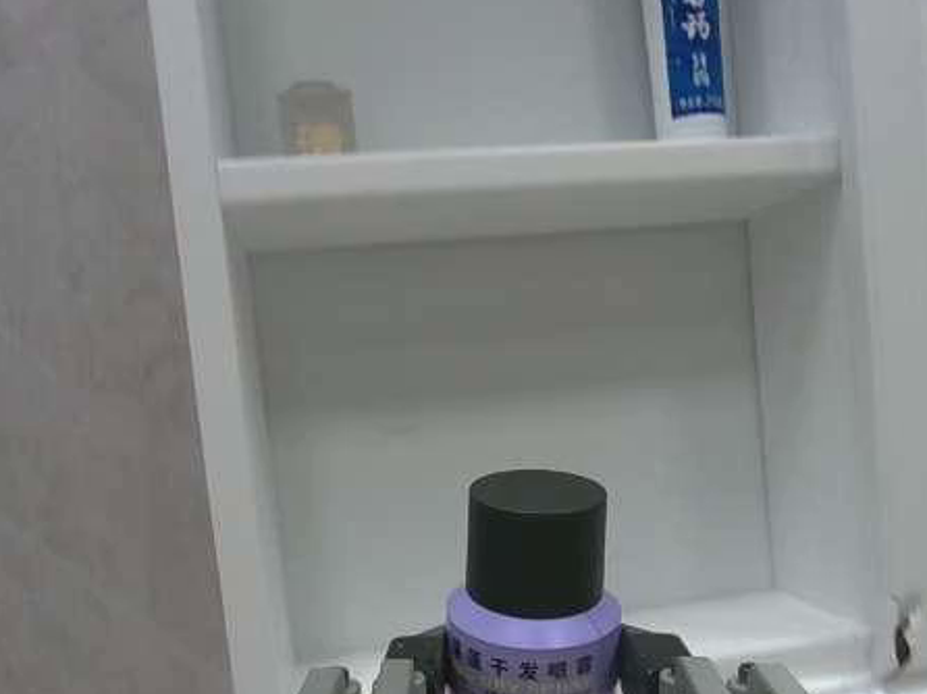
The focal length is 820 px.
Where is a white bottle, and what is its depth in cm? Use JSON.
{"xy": [689, 90], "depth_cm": 39.2}
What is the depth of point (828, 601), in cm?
40.9
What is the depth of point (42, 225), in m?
0.392
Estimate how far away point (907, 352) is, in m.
0.360
